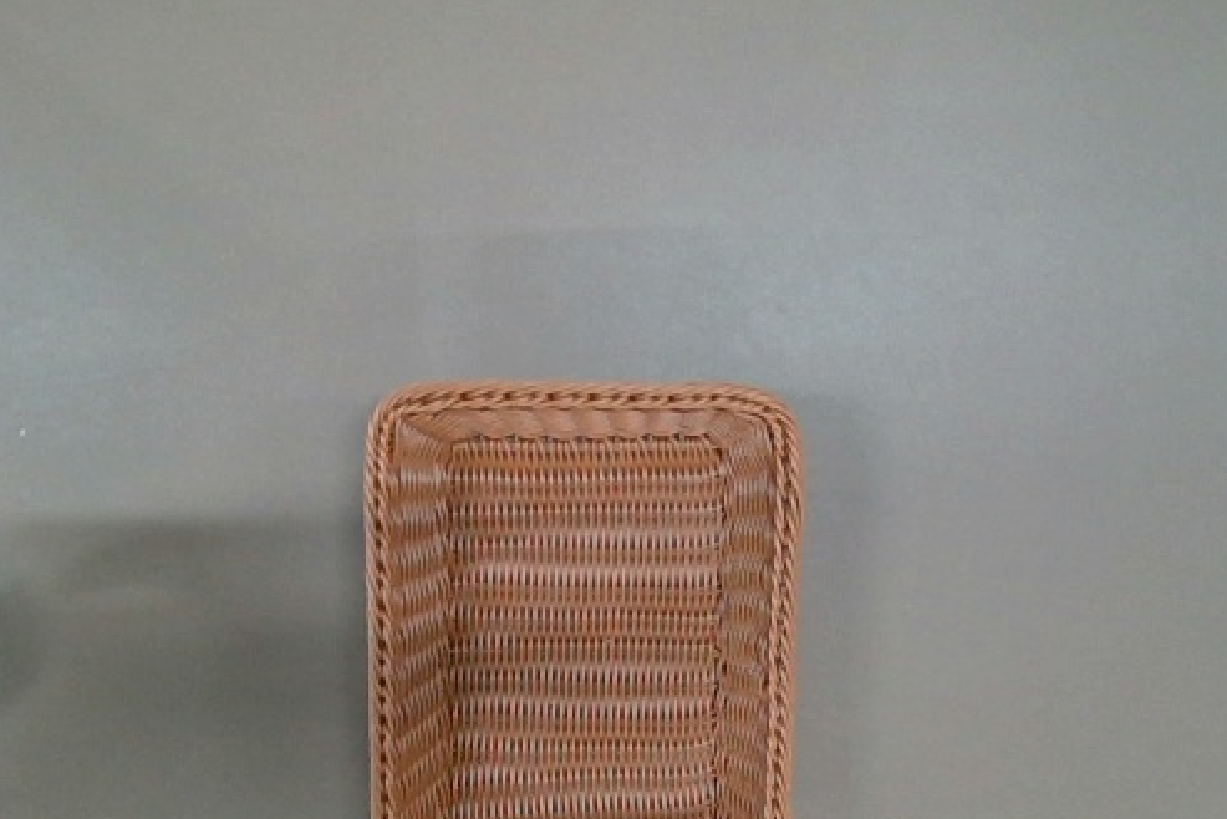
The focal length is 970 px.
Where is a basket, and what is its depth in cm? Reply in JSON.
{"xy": [583, 543], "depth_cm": 60.1}
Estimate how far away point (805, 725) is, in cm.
61.8
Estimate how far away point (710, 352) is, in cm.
58.9
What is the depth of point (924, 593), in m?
0.608
